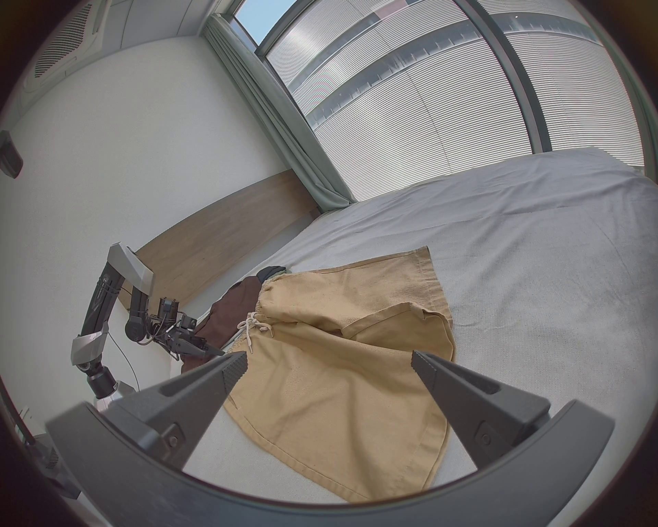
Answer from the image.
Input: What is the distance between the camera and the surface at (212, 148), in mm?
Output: I'd estimate 964mm.
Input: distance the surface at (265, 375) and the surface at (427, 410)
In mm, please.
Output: That's roughly 268mm.
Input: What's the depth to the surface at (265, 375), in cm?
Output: The depth is 28.1cm.
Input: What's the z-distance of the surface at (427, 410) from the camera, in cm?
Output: The surface at (427, 410) sits about 12.6cm away.
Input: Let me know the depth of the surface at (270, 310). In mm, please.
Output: 372mm or so.
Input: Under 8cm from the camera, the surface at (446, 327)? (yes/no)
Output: no
